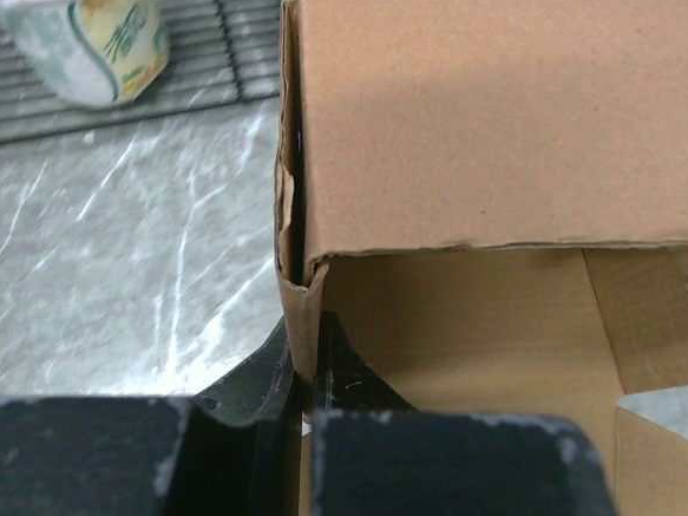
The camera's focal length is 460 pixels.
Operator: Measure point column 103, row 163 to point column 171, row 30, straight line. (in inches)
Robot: ~5.2 in
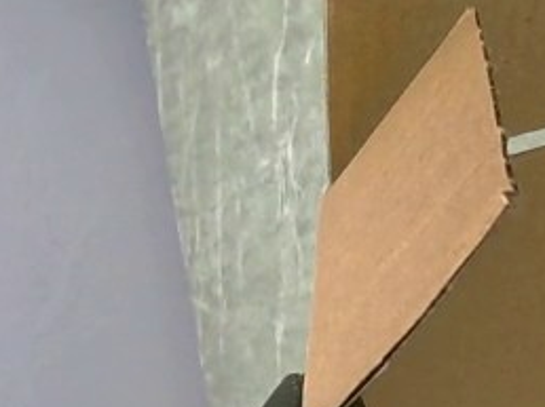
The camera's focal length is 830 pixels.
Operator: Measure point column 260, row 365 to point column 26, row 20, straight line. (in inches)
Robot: ~13.6 in
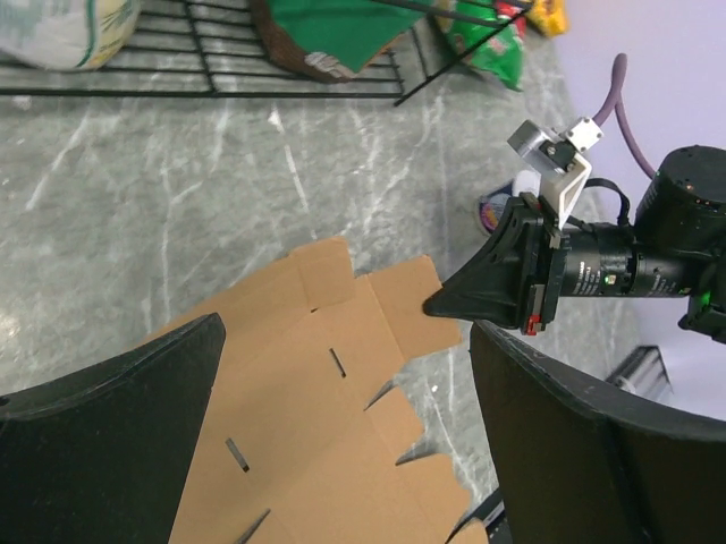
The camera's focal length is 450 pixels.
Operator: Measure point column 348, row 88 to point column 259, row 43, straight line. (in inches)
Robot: ~3.8 in
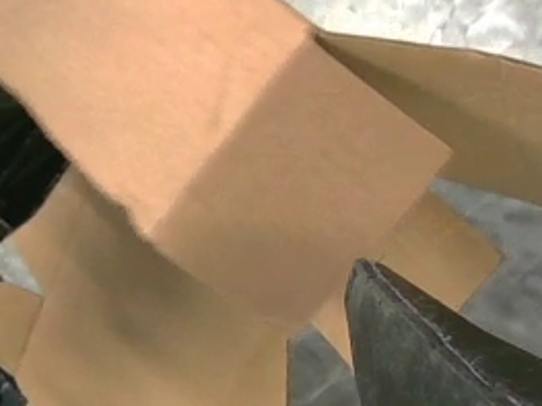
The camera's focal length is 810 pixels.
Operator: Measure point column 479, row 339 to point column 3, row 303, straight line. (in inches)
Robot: ~11.9 in
